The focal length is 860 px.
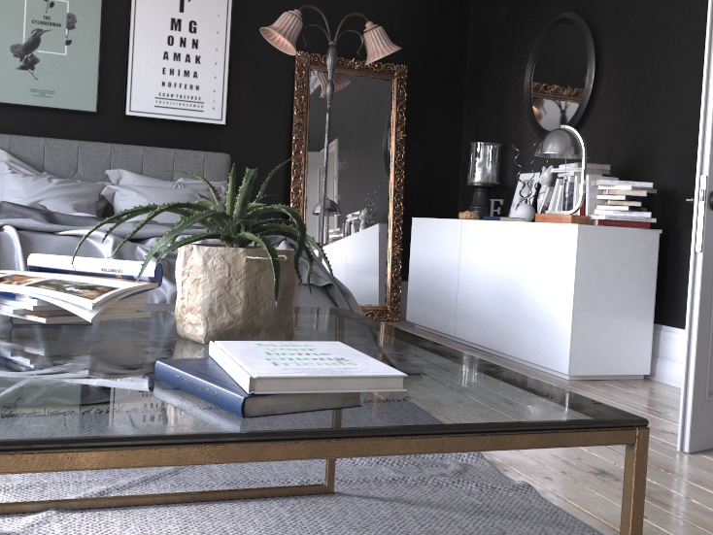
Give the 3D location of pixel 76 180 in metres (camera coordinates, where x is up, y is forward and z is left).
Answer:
(0.64, 6.39, 2.04)

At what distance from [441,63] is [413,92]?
1.24 feet

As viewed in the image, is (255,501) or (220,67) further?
(220,67)

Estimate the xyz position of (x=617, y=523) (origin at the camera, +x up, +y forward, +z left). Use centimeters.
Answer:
(-74, 247, -75)

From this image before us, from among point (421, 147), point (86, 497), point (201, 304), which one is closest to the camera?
point (201, 304)

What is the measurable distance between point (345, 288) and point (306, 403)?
3.46m

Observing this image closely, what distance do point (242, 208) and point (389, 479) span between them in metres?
1.33

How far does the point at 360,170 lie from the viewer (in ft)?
23.7

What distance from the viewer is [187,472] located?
9.02 feet

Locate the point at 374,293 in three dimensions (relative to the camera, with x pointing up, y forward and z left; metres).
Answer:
(-0.22, 7.26, -0.15)

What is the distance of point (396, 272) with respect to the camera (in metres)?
7.32

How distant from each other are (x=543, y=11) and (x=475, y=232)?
186 centimetres

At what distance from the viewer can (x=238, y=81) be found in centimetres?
697

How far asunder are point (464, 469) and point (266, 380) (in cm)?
193

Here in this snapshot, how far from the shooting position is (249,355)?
1.27 meters

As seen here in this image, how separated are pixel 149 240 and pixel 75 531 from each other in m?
2.41

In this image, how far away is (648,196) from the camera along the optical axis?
5135mm

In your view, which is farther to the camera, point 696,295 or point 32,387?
point 696,295

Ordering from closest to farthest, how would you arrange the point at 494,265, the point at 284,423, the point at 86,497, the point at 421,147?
the point at 284,423 → the point at 86,497 → the point at 494,265 → the point at 421,147

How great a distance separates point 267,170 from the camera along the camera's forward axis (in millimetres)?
7091

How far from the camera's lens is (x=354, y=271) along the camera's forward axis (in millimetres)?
7203

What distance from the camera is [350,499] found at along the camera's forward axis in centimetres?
256
